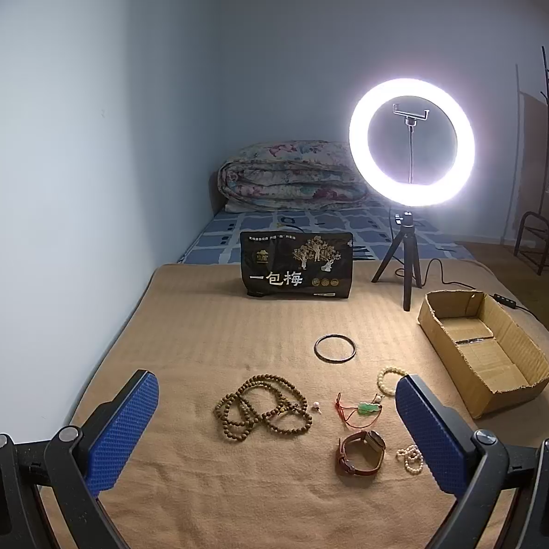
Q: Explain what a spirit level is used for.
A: A spirit level is used to check whether a surface is perfectly horizontal or vertical.
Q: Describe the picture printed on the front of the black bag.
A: It shows pale, light-coloured trees above large white characters.
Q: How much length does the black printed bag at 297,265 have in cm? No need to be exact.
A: 24 cm
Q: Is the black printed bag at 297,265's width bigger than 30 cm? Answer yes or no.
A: No
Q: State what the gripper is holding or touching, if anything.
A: The gripper is open and doesn't appear to be holding anything.
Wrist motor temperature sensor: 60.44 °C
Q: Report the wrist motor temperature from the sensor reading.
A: The wrist motor temperature is 60.44 °C.
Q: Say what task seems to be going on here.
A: Picking up or sorting jewelry
